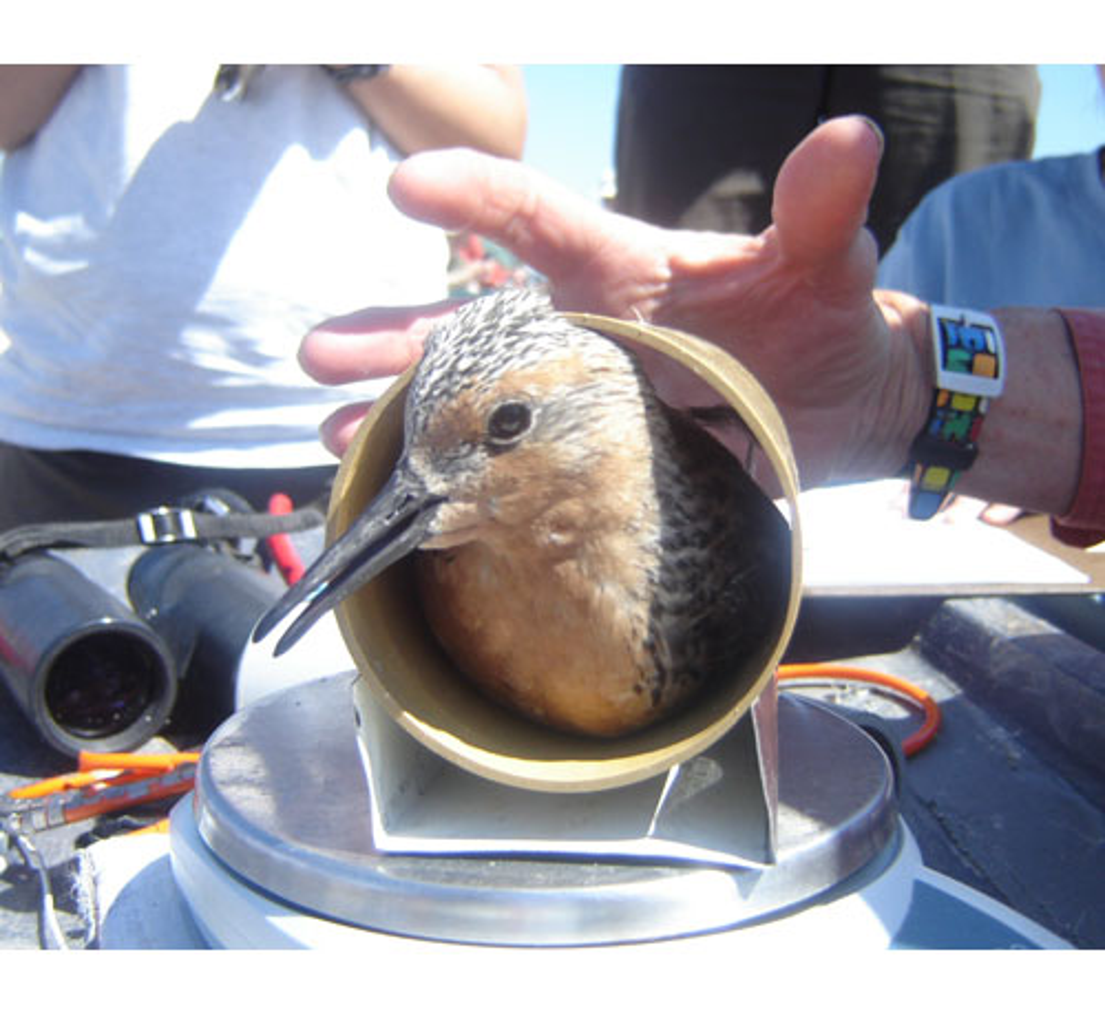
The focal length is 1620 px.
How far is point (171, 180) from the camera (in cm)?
43.5
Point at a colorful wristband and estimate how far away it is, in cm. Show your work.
Pixel: (955, 405)
Edges: (924, 520), (975, 312)
Size in pixels = √((975 - 924)² + (520 - 312)²) = 214 px
Actual size ≈ 5.0 cm
Depth = focal length × actual size / size in pixels = 1620 × 5.0 / 214 = 37.9 cm
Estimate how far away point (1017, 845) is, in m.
0.334
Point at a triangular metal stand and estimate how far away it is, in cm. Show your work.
Pixel: (588, 820)
Edges: (372, 798), (774, 807)
Size in pixels = √((774 - 372)² + (807 - 798)²) = 402 px
Actual size ≈ 6.4 cm
Depth = focal length × actual size / size in pixels = 1620 × 6.4 / 402 = 25.8 cm
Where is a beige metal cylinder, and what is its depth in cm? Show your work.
Pixel: (482, 721)
Edges: (390, 712), (792, 456)
Size in pixels = √((792 - 390)² + (712 - 456)²) = 477 px
Actual size ≈ 7.8 cm
Depth = focal length × actual size / size in pixels = 1620 × 7.8 / 477 = 26.5 cm
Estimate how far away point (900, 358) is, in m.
0.372
